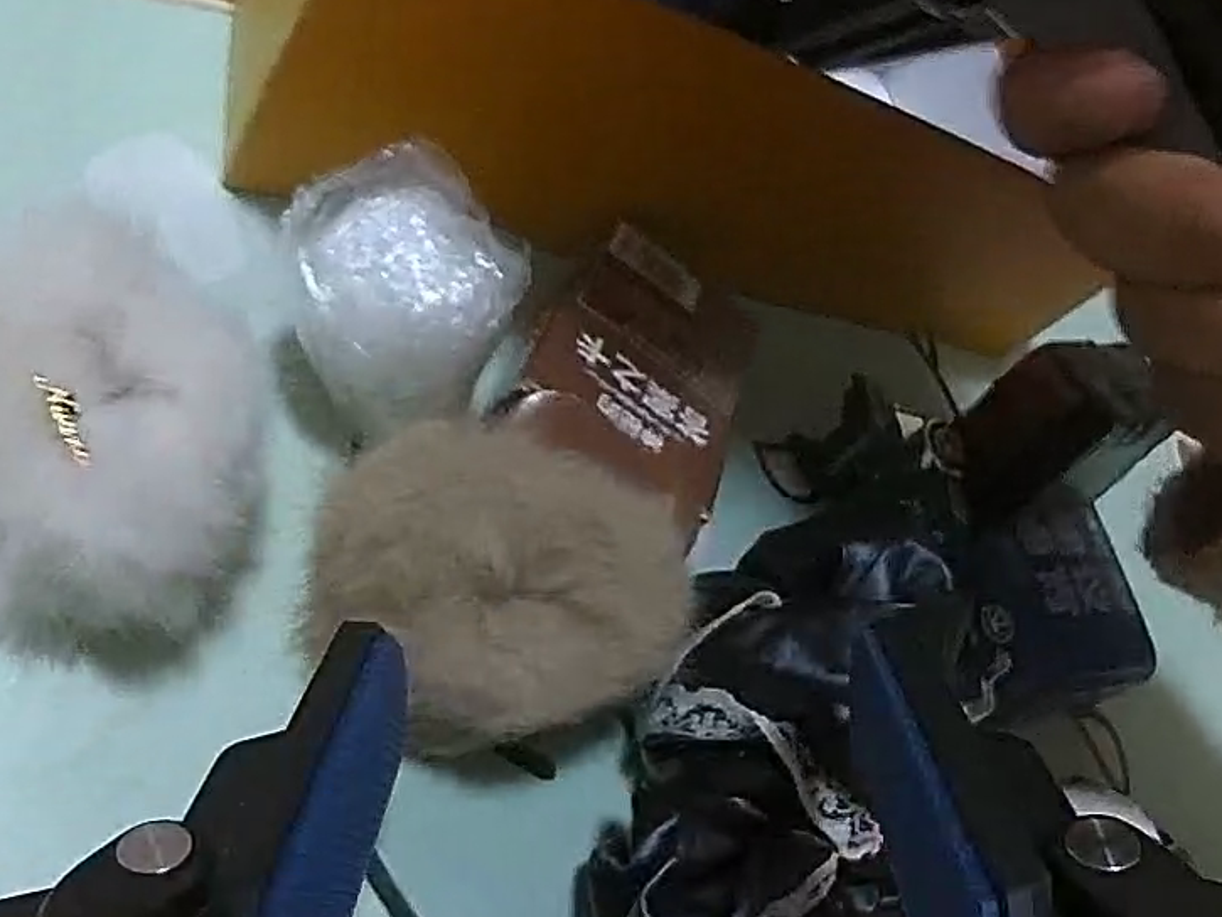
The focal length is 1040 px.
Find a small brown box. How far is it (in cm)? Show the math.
Location: (634, 366)
Edge pixels: (548, 314), (731, 418)
Size in pixels = sqrt((731 - 548)**2 + (418 - 314)**2) = 210 px
Real size ~ 3.8 cm
Distance = focal length * real size / size in pixels = 1040 * 3.8 / 210 = 18.8 cm
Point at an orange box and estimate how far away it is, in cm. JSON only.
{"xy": [589, 108], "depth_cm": 17.1}
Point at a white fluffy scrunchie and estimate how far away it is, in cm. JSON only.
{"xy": [91, 390], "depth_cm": 11.4}
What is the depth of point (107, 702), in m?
0.119
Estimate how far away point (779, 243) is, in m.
0.220
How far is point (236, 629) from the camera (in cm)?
13.5
